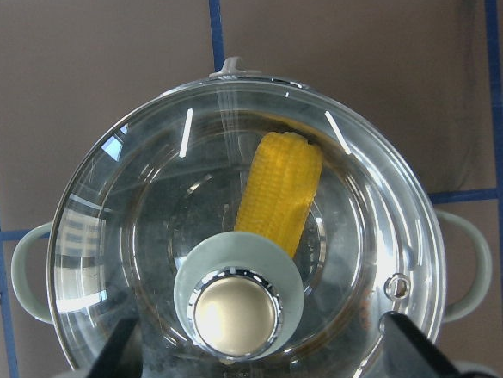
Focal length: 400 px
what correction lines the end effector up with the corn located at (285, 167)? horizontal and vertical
Right by 26 mm and up by 54 mm.
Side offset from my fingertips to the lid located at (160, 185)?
Left by 65 mm.
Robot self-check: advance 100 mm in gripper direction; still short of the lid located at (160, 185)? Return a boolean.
True
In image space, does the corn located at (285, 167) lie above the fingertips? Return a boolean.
True.
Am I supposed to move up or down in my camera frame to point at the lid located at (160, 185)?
Up.
